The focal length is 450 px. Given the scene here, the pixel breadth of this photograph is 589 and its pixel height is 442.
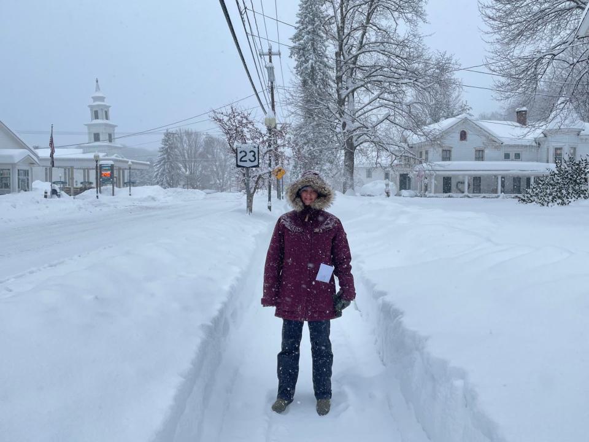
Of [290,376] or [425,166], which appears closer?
[290,376]

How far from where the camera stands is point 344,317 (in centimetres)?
639

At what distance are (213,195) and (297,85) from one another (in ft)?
84.2

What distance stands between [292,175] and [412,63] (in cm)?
1603

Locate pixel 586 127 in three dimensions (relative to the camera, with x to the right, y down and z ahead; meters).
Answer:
(26.94, -8.62, 41.75)

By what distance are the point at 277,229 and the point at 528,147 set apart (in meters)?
43.9

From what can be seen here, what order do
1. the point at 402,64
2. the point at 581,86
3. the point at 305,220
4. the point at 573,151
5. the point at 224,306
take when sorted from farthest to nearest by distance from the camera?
the point at 573,151 > the point at 402,64 > the point at 581,86 > the point at 224,306 > the point at 305,220

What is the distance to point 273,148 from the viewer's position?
62.0ft

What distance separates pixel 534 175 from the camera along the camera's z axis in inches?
1575

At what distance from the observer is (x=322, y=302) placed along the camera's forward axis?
375 cm

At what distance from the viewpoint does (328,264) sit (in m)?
3.77

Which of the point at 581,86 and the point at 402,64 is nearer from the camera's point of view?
the point at 581,86

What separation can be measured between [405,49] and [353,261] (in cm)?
2156

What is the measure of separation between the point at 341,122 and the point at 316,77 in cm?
413

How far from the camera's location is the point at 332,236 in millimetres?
3775

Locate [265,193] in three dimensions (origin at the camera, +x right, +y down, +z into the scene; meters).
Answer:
(-3.29, -3.22, 52.31)

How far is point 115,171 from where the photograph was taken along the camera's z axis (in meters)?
54.9

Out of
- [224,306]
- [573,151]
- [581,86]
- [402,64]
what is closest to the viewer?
[224,306]

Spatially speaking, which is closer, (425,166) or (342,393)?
(342,393)

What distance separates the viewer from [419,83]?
25953mm

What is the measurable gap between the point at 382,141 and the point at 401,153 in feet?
4.41

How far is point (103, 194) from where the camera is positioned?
37.9m

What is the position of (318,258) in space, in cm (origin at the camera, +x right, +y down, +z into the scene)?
(19, 31, 373)
